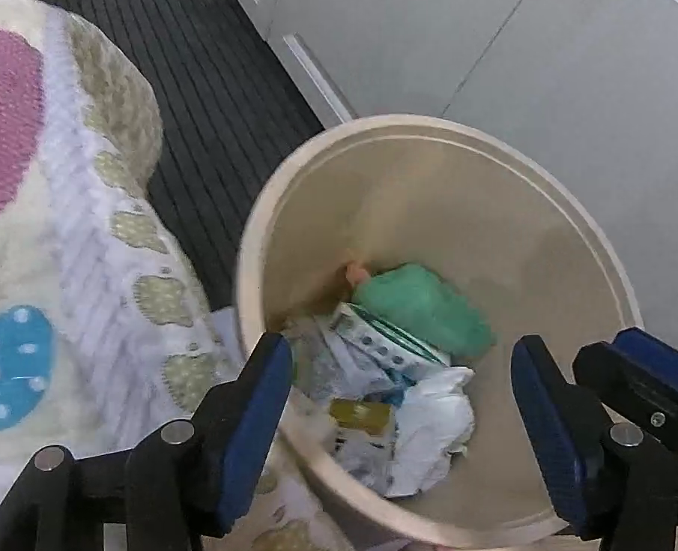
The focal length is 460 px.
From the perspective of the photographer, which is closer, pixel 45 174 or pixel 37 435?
pixel 37 435

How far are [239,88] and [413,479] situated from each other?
775mm

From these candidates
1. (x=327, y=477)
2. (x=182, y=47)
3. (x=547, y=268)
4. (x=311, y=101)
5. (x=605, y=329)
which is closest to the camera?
(x=327, y=477)

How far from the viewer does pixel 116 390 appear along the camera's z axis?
0.357 ft

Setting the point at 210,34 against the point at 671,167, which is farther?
the point at 210,34

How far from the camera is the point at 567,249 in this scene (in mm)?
317

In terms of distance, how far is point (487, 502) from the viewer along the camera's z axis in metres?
0.28

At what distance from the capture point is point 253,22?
882 millimetres

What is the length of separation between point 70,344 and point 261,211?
0.422ft

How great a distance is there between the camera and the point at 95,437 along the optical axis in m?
0.10

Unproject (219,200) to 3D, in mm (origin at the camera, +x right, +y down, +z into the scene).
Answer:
(-199, -120, 737)

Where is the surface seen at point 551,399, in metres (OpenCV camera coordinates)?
(0.043, 0.027, 0.087)

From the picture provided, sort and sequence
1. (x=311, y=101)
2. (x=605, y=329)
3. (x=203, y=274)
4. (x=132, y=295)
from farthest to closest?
1. (x=311, y=101)
2. (x=203, y=274)
3. (x=605, y=329)
4. (x=132, y=295)

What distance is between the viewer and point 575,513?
66mm

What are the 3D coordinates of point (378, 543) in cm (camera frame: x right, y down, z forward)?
(3.0, 26.2, 39.6)

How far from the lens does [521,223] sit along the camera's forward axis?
1.098 ft

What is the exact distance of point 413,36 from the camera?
1.800ft

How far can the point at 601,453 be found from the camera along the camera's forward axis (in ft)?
0.23

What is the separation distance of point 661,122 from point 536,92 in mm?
146

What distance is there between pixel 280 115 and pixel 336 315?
544 mm

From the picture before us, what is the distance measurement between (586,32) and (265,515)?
0.46 metres

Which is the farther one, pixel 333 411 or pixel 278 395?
pixel 333 411

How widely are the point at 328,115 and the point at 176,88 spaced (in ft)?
1.05
